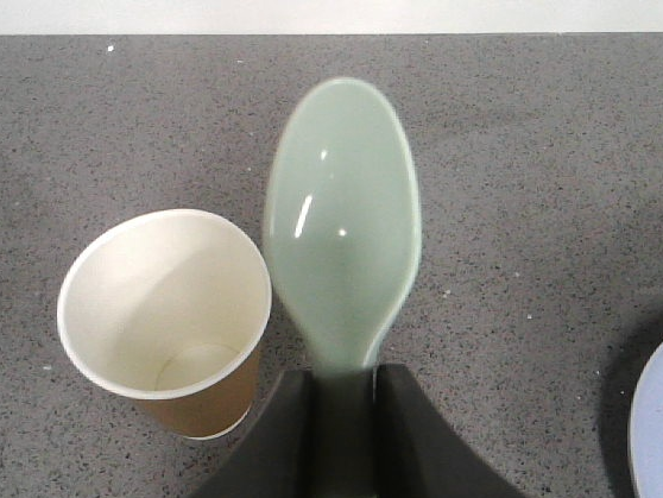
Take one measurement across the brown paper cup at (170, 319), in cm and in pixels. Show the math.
True size ≈ 8.5 cm
Edge pixels: (124, 396), (230, 223)
Size in the image = √((230 − 124)² + (396 − 223)²) = 203 px
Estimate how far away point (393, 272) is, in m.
0.119
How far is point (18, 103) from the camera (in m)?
0.465
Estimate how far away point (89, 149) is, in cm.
44.6
